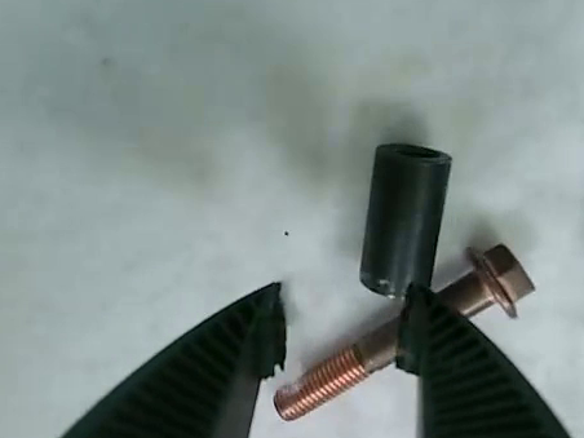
Depth of the surface at column 491, row 220 from the viewer? A rough figure will do. 156 mm
Give me the range from the camera to the copper bolt at column 349, row 366. A rough figure will do. 155 mm
Distance between the surface at column 301, row 101 and the copper bolt at column 349, row 366 please
A rough figure will do. 71 mm
Compute the depth of the surface at column 301, row 101 in camera coordinates. A rough figure will do. 140 mm
Please report the distance between the lens and the surface at column 520, row 207. A rough figure will do. 155 mm
